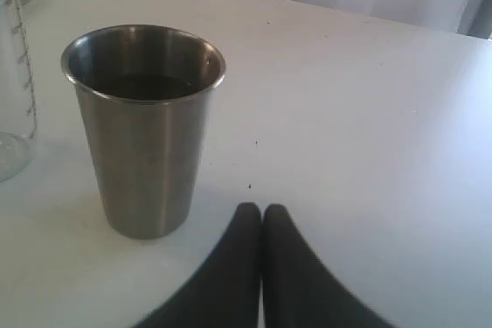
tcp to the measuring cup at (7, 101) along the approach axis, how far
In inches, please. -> around 7.1 inches
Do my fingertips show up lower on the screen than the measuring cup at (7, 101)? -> yes
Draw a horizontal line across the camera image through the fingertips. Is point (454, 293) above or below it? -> below
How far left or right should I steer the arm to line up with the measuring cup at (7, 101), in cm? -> 16.7 centimetres to the left
